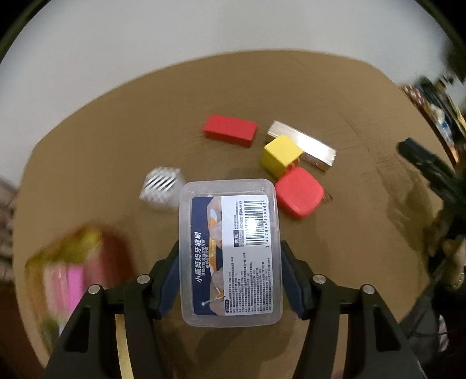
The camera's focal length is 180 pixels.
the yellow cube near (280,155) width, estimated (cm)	4.2
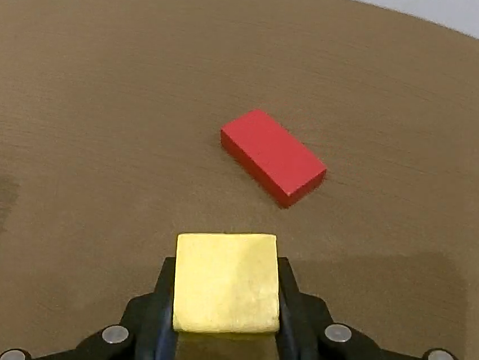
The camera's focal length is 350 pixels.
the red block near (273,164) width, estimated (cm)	3.5
